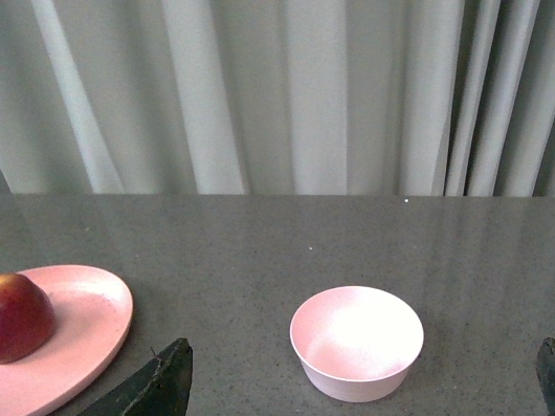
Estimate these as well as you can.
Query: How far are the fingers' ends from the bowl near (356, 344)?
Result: ~331 millimetres
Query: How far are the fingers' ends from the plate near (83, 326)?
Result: ~433 millimetres
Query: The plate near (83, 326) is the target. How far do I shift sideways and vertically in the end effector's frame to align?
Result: 270 millimetres left; 213 millimetres down
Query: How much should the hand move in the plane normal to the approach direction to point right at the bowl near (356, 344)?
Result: 18 millimetres right; 220 millimetres down
